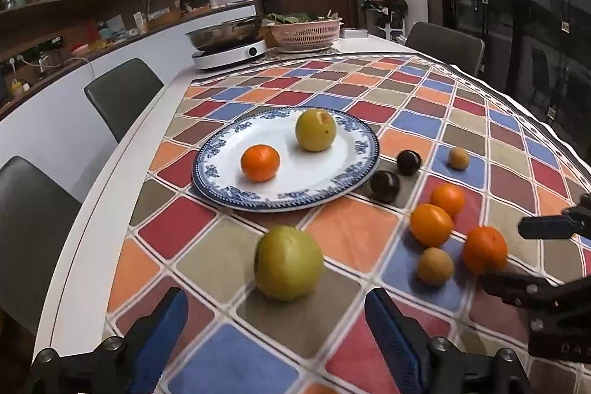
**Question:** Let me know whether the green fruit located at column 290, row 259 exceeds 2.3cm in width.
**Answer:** yes

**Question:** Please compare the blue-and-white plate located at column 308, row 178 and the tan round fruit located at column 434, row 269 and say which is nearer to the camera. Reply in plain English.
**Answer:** The tan round fruit is the nearer one.

